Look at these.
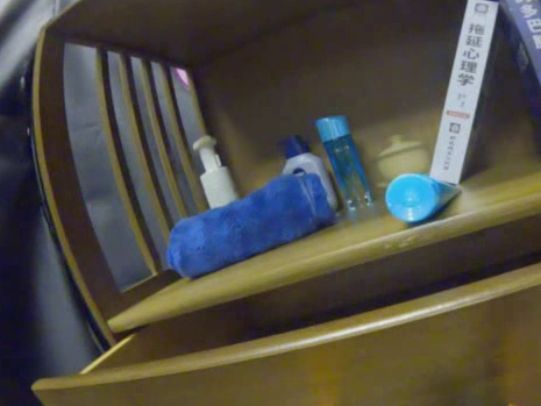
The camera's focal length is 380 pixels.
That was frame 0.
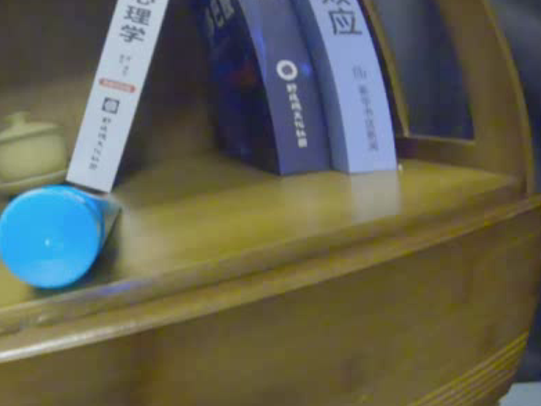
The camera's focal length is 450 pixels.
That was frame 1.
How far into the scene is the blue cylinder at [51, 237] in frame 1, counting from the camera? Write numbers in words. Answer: five inches
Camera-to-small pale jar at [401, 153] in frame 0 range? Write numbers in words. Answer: eighteen inches
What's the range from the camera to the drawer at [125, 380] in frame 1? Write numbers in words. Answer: five inches
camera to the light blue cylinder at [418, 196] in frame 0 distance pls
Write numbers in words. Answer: nine inches
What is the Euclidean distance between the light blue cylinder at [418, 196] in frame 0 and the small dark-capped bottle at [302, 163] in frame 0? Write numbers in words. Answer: thirteen inches
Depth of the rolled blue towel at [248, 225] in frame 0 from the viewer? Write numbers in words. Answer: fourteen inches
